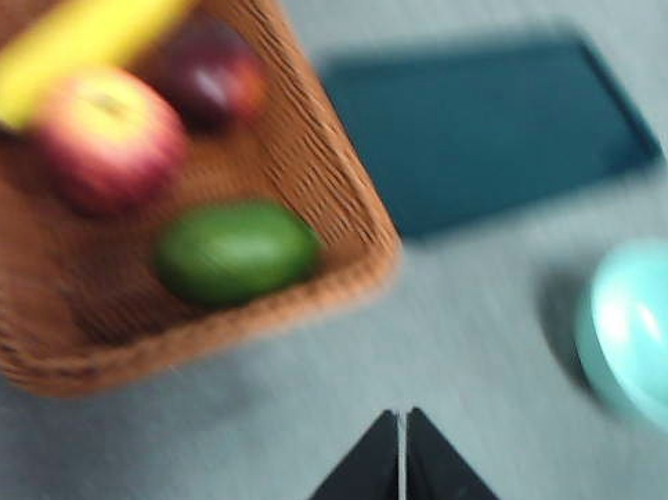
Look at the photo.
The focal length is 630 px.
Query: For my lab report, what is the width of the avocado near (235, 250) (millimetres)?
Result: 54 millimetres
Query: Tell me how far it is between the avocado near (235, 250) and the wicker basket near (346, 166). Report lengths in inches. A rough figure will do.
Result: 3 inches
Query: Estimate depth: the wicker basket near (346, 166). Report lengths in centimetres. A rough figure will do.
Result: 36 centimetres
